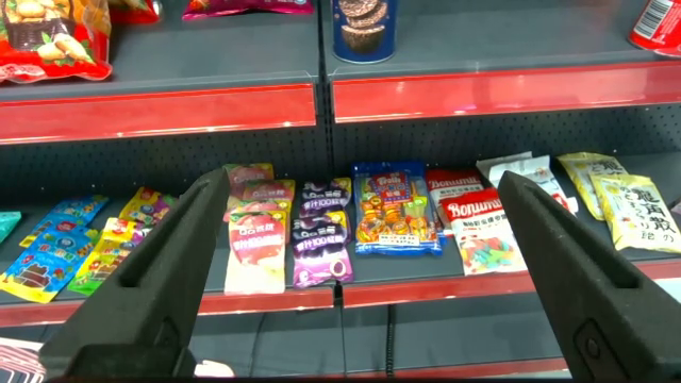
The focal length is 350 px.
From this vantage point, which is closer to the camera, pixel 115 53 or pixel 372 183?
pixel 115 53

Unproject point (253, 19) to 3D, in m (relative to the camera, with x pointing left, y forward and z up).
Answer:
(0.119, 0.479, 0.245)

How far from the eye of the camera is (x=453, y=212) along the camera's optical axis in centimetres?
72.3

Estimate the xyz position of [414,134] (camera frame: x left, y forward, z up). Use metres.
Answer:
(-0.170, 0.810, 0.146)

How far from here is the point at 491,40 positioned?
0.403m

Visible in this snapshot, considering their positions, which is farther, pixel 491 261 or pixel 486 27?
pixel 491 261

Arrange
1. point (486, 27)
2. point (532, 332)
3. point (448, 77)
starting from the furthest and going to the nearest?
1. point (532, 332)
2. point (486, 27)
3. point (448, 77)

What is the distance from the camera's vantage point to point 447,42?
1.322 feet

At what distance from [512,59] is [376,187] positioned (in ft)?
1.425

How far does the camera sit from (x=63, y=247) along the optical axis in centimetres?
77.5

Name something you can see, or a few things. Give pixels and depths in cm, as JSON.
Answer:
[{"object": "candy bags", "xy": [318, 230], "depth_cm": 73.1}]

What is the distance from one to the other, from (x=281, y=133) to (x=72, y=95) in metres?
0.440

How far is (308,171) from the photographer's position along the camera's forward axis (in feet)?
2.836

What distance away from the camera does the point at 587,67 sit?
1.204 feet

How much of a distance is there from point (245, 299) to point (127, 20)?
48.9 centimetres

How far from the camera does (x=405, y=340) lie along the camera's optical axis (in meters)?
1.008

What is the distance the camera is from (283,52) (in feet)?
1.312

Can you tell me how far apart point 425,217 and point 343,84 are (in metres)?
0.431
